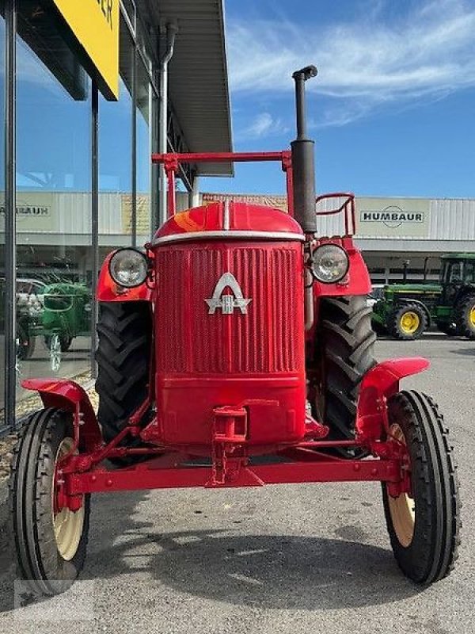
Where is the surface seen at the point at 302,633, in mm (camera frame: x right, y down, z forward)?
(246, 1205, 2605)

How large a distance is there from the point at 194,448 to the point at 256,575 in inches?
26.9

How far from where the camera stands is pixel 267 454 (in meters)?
3.08

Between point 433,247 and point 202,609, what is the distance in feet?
95.7

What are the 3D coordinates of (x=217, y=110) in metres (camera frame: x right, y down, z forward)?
(-0.47, -4.75, 15.76)

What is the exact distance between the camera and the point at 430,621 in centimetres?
269

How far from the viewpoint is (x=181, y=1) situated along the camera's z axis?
417 inches

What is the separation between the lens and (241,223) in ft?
9.39

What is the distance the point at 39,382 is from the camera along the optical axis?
10.5ft

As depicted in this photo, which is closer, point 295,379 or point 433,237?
point 295,379

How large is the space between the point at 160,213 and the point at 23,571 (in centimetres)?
936

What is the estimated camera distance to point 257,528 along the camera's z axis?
3.75 meters

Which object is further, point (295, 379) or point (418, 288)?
point (418, 288)

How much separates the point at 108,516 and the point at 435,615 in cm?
202

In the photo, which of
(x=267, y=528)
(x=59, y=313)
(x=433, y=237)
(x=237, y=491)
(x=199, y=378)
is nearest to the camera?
(x=199, y=378)

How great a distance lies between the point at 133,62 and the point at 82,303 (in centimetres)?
429

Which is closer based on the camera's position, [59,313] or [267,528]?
[267,528]

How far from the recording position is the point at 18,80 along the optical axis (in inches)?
226

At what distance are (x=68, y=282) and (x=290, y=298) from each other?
499cm

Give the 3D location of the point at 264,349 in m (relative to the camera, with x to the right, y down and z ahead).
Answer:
(0.11, 0.14, 2.85)

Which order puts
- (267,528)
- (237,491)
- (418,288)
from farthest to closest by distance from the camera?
(418,288) → (237,491) → (267,528)

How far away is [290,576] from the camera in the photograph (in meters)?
3.11

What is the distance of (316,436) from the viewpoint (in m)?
3.15
